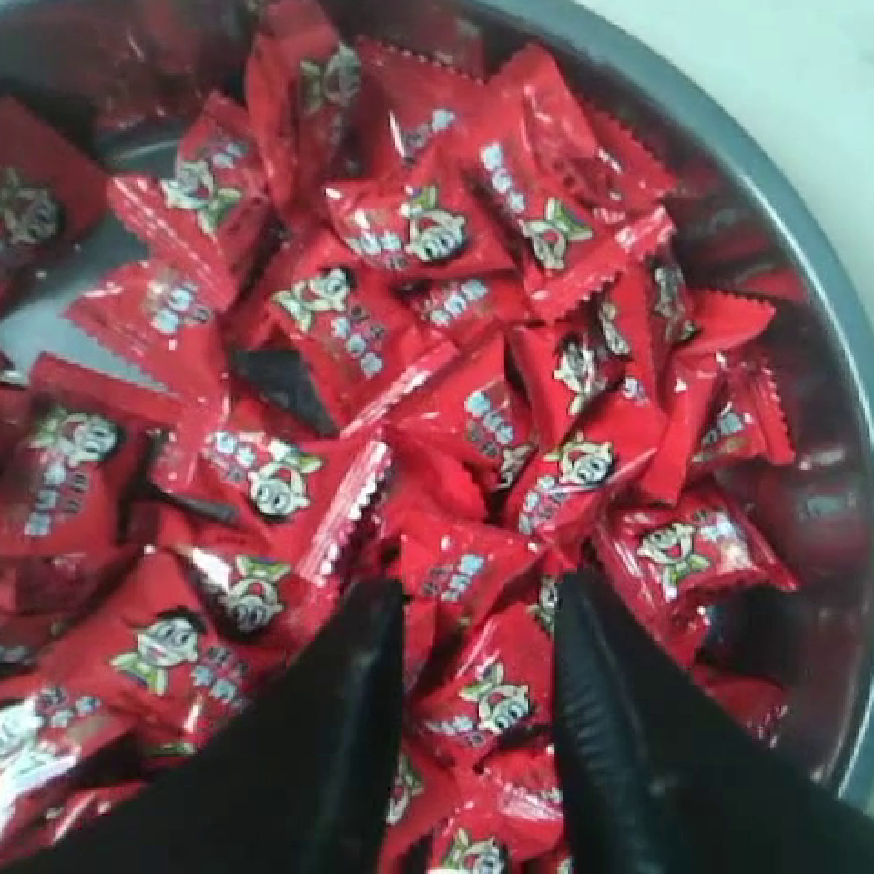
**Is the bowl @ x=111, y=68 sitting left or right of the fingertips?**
left

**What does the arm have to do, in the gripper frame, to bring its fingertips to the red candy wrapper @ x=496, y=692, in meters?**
0.003 m to the right, 0.048 m down, 0.050 m forward

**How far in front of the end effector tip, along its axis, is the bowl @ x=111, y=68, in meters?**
0.074 m

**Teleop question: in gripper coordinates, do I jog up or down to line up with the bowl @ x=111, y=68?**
up

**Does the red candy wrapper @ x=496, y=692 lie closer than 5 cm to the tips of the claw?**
no

